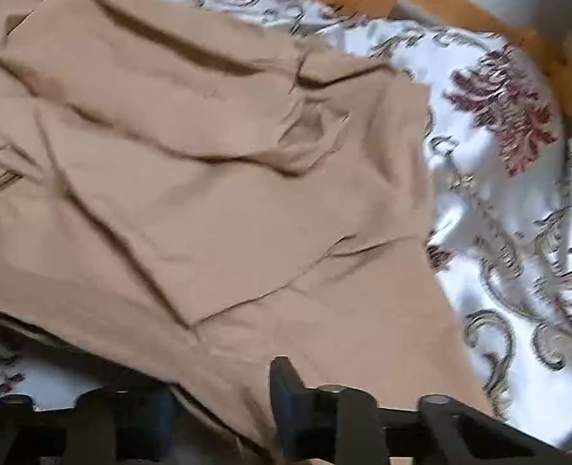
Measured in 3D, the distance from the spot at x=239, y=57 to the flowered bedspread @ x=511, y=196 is 30.5 cm.
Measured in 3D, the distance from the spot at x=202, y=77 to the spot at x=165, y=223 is 17.6 cm.
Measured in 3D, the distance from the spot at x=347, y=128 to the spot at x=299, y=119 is 6.5 cm.
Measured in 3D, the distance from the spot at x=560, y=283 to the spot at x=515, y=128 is 19.7 cm.
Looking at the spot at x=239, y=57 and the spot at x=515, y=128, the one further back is the spot at x=515, y=128.
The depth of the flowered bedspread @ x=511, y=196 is 46.6 cm.
